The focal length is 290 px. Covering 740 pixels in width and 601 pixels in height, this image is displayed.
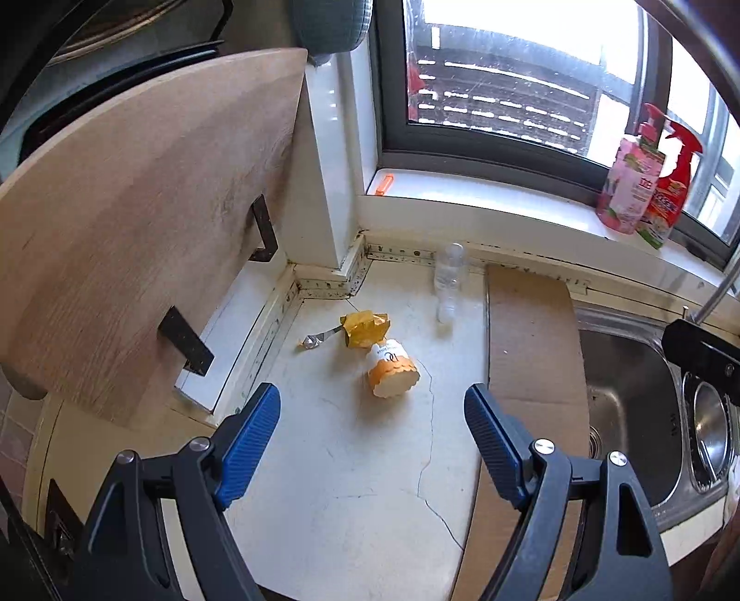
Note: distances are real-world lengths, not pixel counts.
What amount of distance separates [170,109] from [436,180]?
0.444m

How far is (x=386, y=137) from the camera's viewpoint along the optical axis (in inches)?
19.03

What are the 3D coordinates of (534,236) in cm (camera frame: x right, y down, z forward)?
(27.9, -13.0, 40.9)

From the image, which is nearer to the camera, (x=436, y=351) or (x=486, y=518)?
(x=486, y=518)

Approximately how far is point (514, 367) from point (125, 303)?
0.415 metres

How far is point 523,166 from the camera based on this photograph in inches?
17.40

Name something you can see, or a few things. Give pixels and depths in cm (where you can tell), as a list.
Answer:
- countertop [351, 467]: 29.8 cm
- crumpled yellow wrapper [362, 326]: 36.4 cm
- flat cardboard sheet [532, 341]: 36.9 cm
- clear plastic bottle [449, 282]
- wooden cutting board [139, 221]: 10.9 cm
- orange-and-white cup [392, 368]: 31.2 cm

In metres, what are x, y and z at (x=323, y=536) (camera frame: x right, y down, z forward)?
(-0.050, 0.249, 0.247)

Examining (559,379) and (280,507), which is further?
(559,379)

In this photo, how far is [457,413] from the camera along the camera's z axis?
32.8cm

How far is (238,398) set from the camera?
0.338 meters

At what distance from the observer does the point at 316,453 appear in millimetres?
310

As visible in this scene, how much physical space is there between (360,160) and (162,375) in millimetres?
381

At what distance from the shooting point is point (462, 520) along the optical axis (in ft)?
0.807

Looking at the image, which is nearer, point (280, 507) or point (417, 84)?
point (280, 507)

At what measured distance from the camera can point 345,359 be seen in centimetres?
38.6

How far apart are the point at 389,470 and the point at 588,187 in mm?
612

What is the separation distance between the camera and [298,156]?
0.293m
